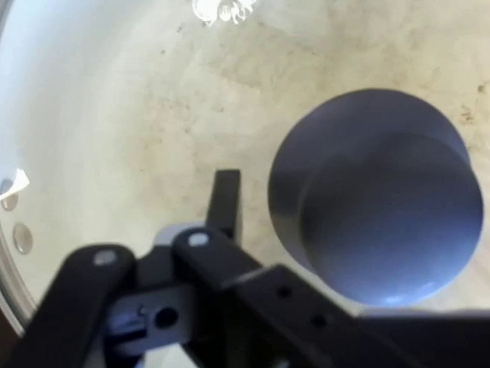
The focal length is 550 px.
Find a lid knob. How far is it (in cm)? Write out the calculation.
Location: (390, 220)
Opposite edges: (293, 127), (466, 264)
Size in the image = sqrt((466 - 293)^2 + (264 - 127)^2) = 221 px
True size: about 6.5 cm
Depth = focal length * true size / size in the image = 550 * 6.5 / 221 = 16.2 cm
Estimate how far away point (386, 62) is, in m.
0.26
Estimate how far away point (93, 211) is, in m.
0.26
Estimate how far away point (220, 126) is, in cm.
26.0
